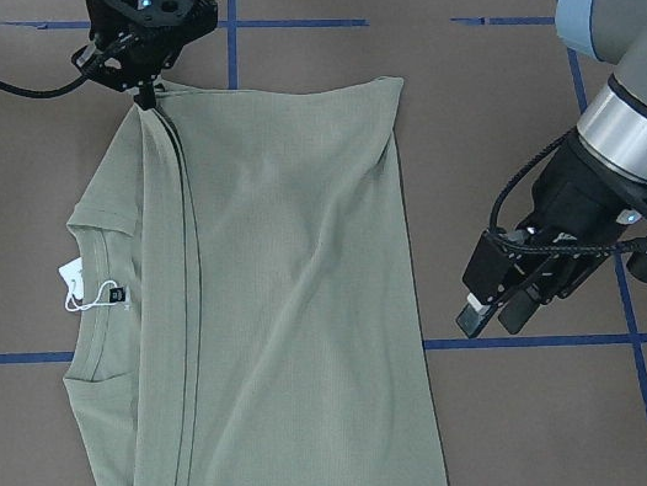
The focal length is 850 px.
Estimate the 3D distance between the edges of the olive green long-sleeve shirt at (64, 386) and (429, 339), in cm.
35.5
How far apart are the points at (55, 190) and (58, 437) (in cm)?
26.0
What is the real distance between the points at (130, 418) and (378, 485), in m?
0.237
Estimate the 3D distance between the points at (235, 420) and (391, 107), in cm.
38.1
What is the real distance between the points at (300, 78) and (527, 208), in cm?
29.2
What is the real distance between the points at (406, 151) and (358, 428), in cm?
31.4
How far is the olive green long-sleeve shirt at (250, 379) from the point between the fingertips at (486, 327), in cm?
23.1
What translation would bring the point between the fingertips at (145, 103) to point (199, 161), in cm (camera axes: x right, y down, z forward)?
5.7, 6.1, 0.3
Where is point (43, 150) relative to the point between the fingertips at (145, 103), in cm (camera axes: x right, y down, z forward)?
-11.3, 4.8, 1.5
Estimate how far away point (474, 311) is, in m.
0.677
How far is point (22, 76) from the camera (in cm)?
96.1
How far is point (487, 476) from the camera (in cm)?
79.3
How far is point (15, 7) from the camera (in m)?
0.996
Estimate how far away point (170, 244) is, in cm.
86.9
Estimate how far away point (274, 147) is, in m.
0.917
